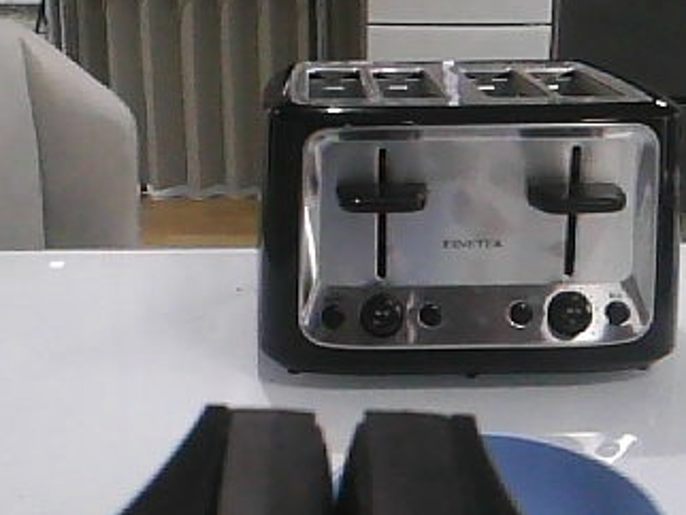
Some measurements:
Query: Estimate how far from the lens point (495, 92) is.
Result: 0.724 m
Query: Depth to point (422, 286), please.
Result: 0.638 m
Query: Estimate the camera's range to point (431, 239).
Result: 0.628 m
